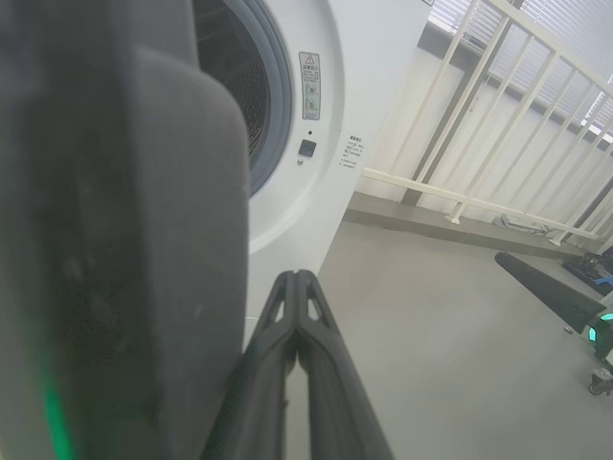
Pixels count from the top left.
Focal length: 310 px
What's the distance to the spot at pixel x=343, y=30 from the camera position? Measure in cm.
I'd say 35.3 centimetres.

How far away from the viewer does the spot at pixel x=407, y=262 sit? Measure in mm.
About 1241 millimetres.

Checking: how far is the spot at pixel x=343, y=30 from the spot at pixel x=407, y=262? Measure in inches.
That's roughly 40.1 inches.

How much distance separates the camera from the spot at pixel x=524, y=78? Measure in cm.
Its depth is about 127.6 centimetres.

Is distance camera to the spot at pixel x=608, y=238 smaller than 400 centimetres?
Yep

